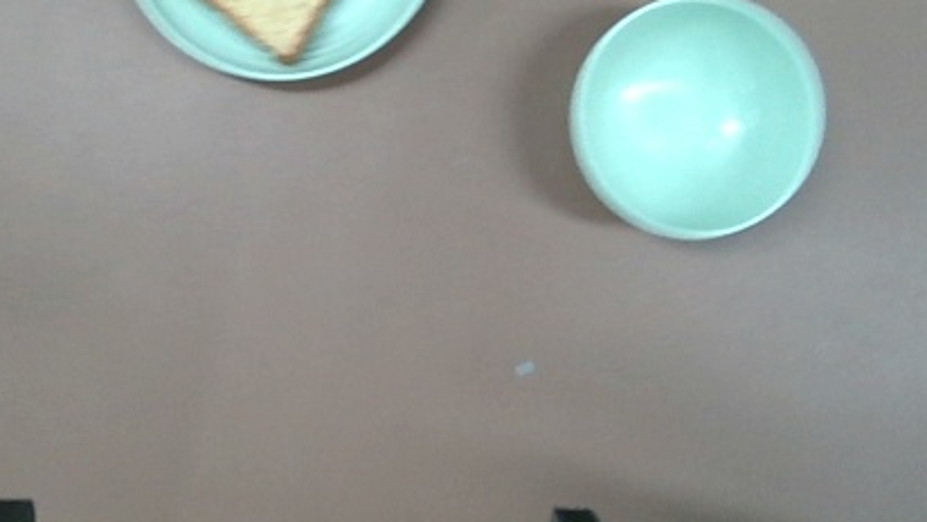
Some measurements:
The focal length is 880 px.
need width of the light-blue cup at (x=698, y=109)
(in millimetres) Just the number. 137
From the camera, how far is the light-blue cup at (x=698, y=109), in millimetres? Just the number. 520
